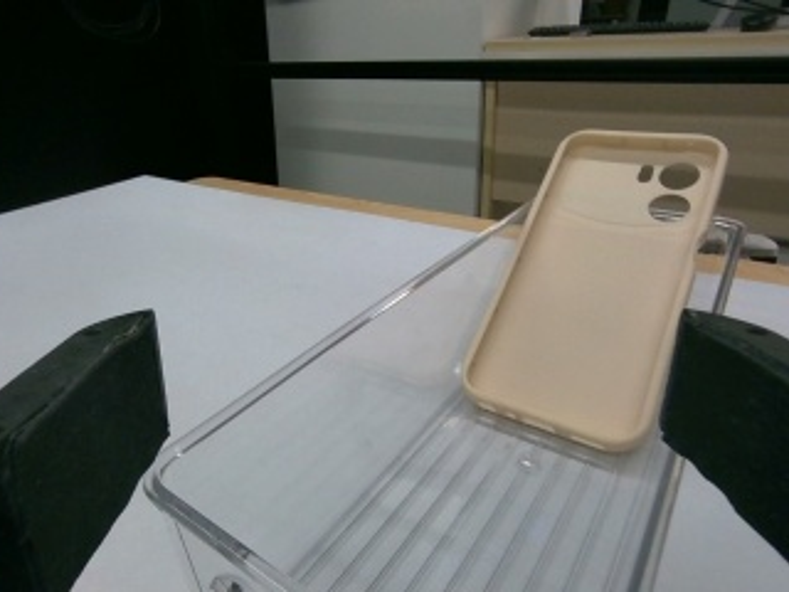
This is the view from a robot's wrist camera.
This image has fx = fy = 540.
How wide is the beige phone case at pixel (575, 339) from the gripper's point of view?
7.8 cm, roughly.
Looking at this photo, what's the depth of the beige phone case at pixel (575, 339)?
The beige phone case at pixel (575, 339) sits about 24.1 cm away.
